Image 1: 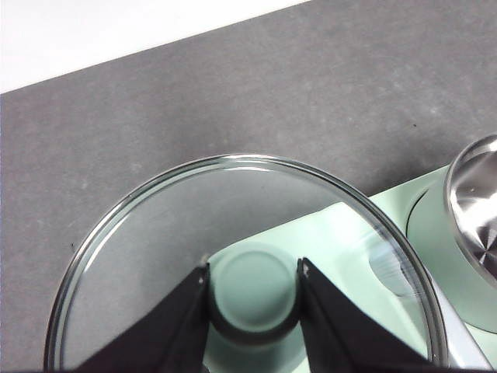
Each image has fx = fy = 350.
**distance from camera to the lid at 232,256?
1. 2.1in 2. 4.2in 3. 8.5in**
2. 4.2in

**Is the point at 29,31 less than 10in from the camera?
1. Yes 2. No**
2. No

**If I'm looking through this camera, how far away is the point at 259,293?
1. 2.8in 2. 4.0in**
2. 4.0in

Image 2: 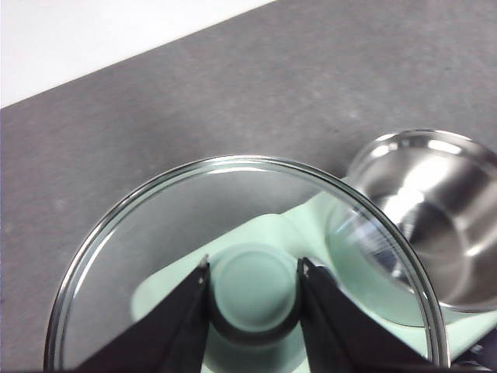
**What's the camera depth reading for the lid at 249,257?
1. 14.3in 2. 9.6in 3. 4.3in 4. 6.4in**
3. 4.3in

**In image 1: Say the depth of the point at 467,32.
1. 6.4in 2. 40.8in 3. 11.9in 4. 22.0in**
4. 22.0in

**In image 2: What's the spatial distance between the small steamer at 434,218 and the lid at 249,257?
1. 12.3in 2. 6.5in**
1. 12.3in

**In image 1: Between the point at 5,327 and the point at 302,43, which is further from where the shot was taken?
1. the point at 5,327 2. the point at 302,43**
2. the point at 302,43

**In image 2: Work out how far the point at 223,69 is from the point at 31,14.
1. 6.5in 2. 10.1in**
2. 10.1in

